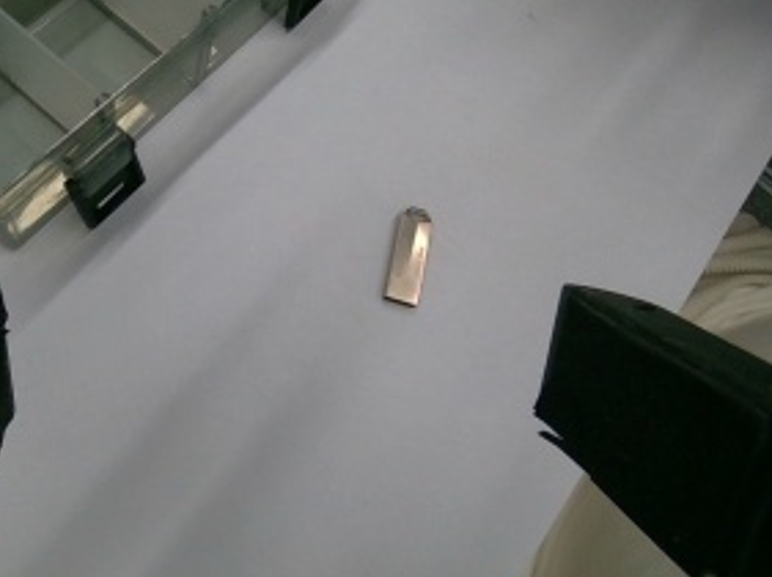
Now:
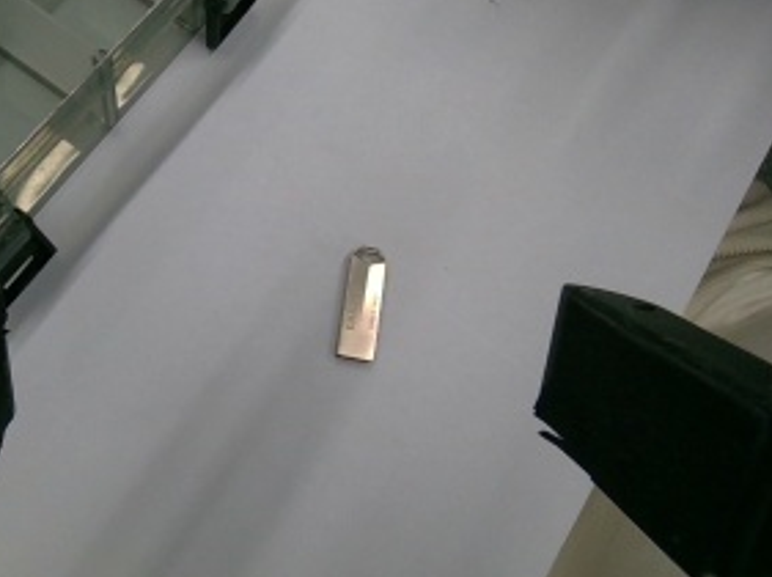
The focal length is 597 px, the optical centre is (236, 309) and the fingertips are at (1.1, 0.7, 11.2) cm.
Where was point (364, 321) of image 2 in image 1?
[410, 270]
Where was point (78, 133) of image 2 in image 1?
[173, 82]
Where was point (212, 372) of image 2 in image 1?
[274, 300]
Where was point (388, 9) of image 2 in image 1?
[442, 13]
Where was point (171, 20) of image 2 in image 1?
out of view
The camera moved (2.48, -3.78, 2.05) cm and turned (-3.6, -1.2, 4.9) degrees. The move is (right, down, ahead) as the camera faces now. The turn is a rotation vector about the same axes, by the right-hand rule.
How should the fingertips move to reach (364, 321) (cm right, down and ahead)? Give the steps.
Match in image 1: (410, 270)
Lens distortion: small
Without the rotation = (410, 270) rotated by (3.6, 1.2, -4.9) degrees = (419, 216)
Shift in y = 216 - 321 = -105 px
Pixels from centre = 216 - 309 = -93 px
Depth = (focal length * move down - pixels from centre * move ahead) / shift = (597 * (-3.78) - (-93) * 2.05) / (-105) = (-2256.66 - (-190.65)) / (-105) = -2066.01 / (-105) = 19.7 cm
Right of the camera = (x - centre x) * depth / focal length = (364 - 236) * 19.7 / 597 = 4.2 cm
Down from the camera = (y - centre y) * depth / focal length = (321 - 309) * 19.7 / 597 = 0.4 cm
Offset = (right, down, depth) - fingertips = (4.2, 0.4, 19.7) - (1.1, 0.7, 11.2) = (3.1, -0.3, 8.5) cm
Between the fingers? no
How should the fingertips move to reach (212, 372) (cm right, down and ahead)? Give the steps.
Match in image 1: (274, 300)
Lens distortion: small
Without the rotation = (274, 300) rotated by (3.6, 1.2, -4.9) degrees = (284, 259)
Shift in y = 259 - 372 = -113 px
Pixels from centre = 259 - 309 = -50 px
Depth = (focal length * move down - pixels from centre * move ahead) / shift = (597 * (-3.78) - (-50) * 2.05) / (-113) = (-2256.66 - (-102.5)) / (-113) = -2154.16 / (-113) = 19.1 cm
Right of the camera = (x - centre x) * depth / focal length = (212 - 236) * 19.1 / 597 = -0.8 cm
Down from the camera = (y - centre y) * depth / focal length = (372 - 309) * 19.1 / 597 = 2.0 cm
Offset = (right, down, depth) - fingertips = (-0.8, 2.0, 19.1) - (1.1, 0.7, 11.2) = (-1.9, 1.3, 7.9) cm
Between the fingers? no
